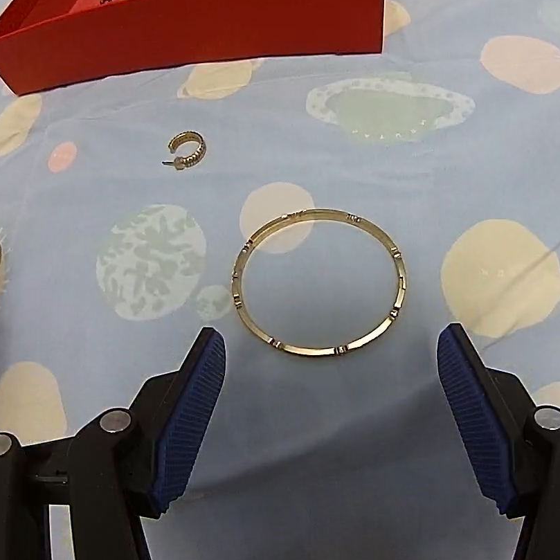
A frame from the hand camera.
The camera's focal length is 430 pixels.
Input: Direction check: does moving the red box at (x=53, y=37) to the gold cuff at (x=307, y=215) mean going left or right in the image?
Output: right
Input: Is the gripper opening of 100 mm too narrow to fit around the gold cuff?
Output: no
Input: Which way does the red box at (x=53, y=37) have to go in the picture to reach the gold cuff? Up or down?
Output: down
